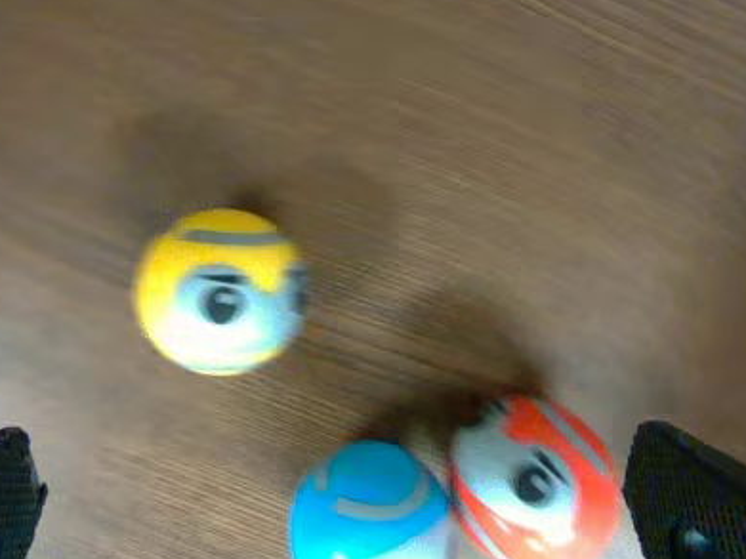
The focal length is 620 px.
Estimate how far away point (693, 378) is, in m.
0.256
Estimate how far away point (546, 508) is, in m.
0.197
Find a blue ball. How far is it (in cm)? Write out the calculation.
Pixel: (369, 508)
Opposite edges: (292, 511), (447, 511)
Apparent size = 447 - 292 = 155 px
Physical size: about 5.3 cm
Distance = focal length * physical size / apparent size = 620 * 5.3 / 155 = 21.2 cm
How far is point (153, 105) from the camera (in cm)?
25.3
